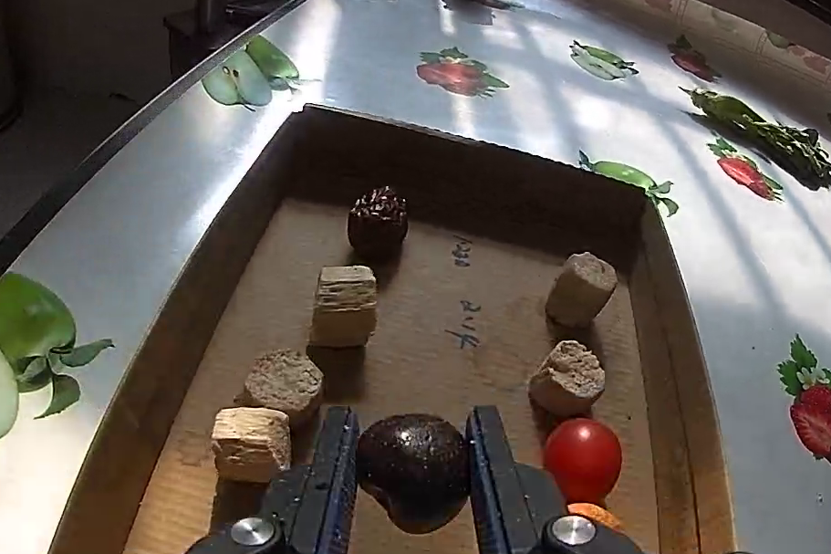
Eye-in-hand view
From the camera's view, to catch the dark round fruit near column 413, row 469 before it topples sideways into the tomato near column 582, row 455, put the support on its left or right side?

Right

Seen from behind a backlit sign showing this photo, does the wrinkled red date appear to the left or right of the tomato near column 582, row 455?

Right

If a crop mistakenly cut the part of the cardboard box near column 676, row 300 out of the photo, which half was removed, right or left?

Right

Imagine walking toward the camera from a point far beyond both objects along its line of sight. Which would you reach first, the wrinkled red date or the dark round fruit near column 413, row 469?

The wrinkled red date

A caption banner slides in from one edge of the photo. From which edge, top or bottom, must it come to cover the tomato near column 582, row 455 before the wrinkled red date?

Bottom

